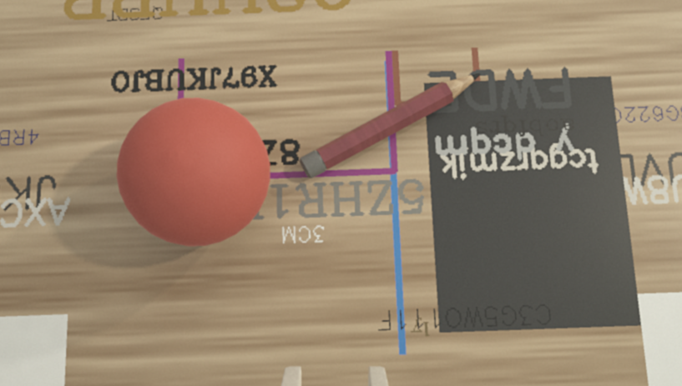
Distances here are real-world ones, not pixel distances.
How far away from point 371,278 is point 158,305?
9.0cm

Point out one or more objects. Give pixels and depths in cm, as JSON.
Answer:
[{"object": "pencil", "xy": [383, 126], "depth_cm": 24.4}, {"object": "ball", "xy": [193, 172], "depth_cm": 19.4}]

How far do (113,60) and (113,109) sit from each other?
0.076ft

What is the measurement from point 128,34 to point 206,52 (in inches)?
1.45

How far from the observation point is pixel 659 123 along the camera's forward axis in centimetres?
25.2

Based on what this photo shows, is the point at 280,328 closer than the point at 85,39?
Yes

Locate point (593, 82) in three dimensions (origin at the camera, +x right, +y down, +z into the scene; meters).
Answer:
(0.112, -0.049, 0.256)

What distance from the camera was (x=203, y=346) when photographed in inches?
9.40

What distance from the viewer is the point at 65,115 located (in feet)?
0.84

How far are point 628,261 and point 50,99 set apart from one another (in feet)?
0.86

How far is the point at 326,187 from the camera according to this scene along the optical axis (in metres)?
0.25

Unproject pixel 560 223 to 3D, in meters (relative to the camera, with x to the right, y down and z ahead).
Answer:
(0.094, 0.013, 0.245)

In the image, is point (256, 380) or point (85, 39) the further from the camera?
point (85, 39)

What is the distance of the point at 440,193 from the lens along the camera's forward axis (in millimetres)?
248

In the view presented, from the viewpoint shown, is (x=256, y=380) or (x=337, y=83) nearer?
(x=256, y=380)

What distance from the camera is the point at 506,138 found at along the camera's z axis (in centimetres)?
25.2

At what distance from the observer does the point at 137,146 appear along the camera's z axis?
7.84 inches

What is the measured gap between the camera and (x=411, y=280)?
0.24 meters
